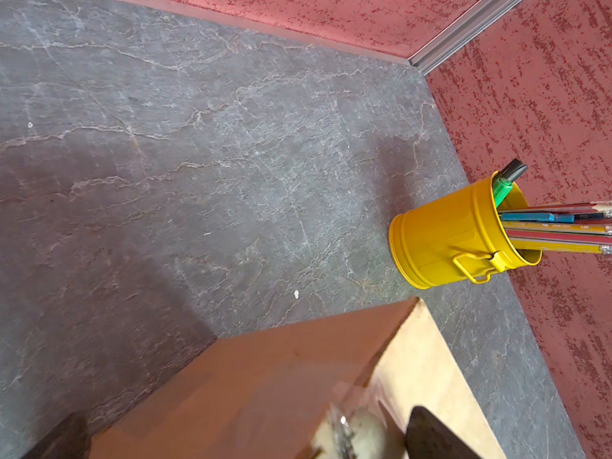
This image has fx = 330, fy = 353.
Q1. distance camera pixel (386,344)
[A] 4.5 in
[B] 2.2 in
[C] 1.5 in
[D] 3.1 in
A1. [A]

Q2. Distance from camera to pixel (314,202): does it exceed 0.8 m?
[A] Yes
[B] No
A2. [B]

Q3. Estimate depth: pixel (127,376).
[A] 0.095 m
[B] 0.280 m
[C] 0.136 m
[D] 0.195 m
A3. [D]

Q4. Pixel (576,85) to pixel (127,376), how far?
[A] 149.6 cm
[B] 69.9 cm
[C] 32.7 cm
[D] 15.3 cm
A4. [B]

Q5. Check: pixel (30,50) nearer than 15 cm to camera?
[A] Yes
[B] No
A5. [B]

